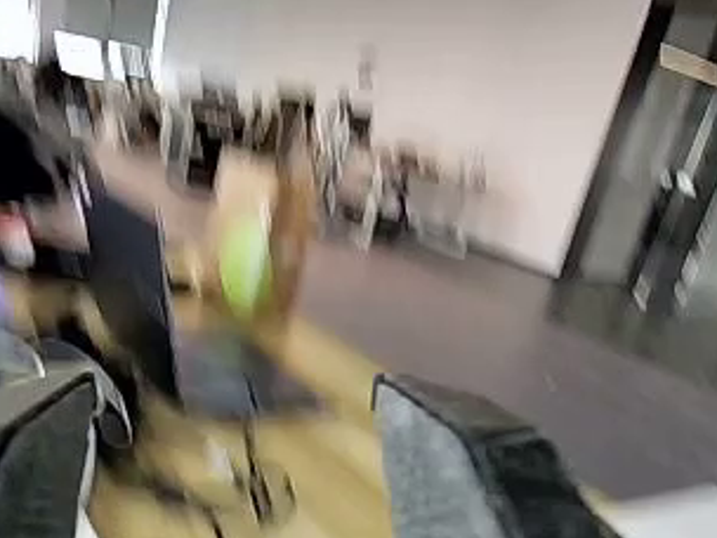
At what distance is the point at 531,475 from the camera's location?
0.227 ft

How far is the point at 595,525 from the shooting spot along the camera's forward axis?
65 millimetres

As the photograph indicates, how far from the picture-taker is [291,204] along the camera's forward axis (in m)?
1.356

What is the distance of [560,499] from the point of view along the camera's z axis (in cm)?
6.7
